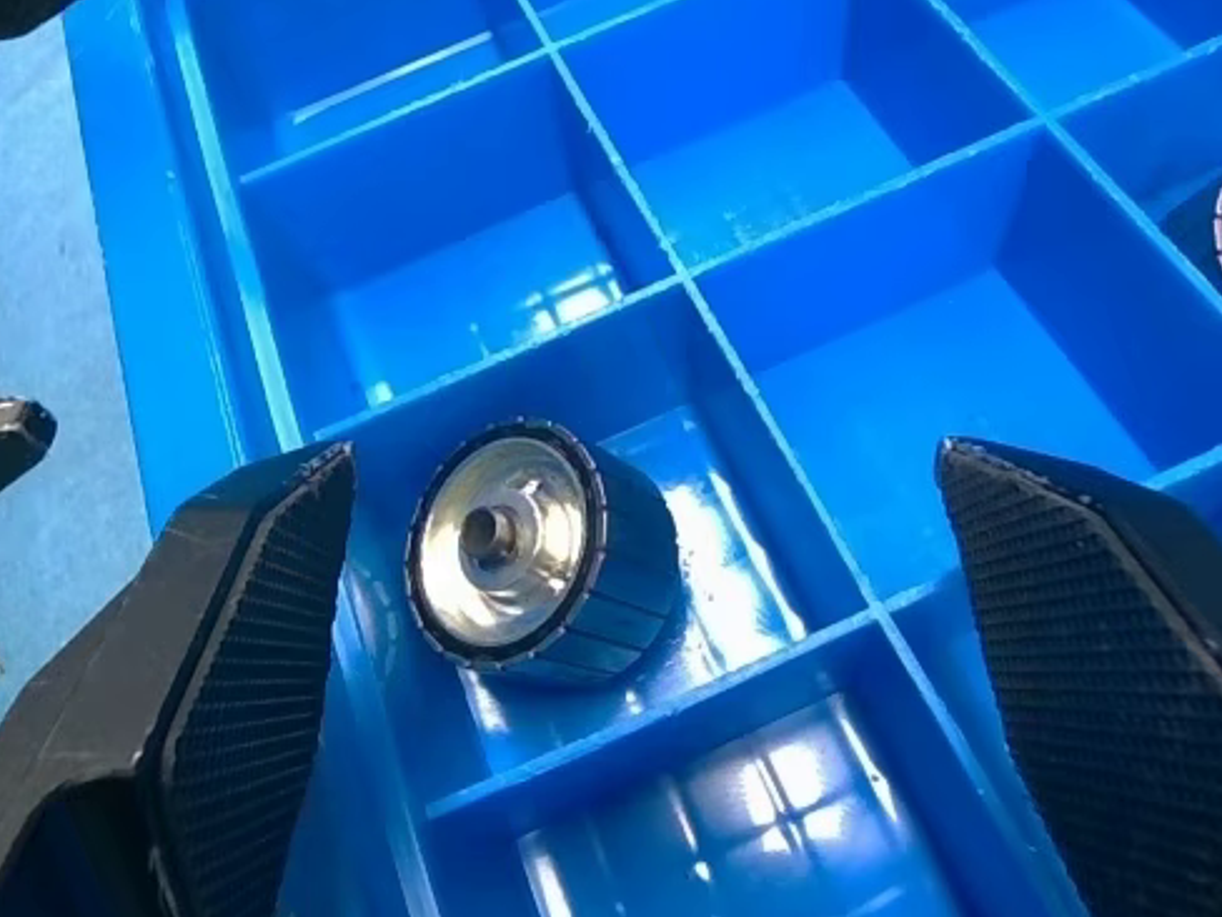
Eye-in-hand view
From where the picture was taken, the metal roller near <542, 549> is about 13.0 cm away.
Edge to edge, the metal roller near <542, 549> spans 3.8 cm.
